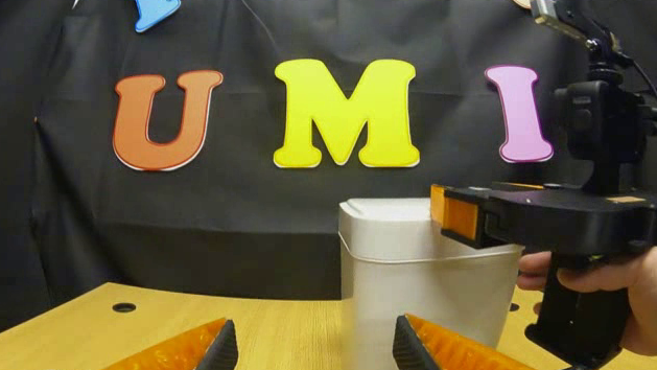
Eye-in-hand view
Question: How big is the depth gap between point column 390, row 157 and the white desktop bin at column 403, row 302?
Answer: 48 centimeters

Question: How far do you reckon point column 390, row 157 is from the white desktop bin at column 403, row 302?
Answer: 52 centimeters

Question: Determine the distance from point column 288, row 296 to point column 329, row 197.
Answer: 26 centimeters

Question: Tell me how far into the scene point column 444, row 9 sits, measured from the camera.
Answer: 76 centimeters

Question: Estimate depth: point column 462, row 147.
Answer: 77 centimeters

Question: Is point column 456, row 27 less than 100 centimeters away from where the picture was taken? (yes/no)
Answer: Yes

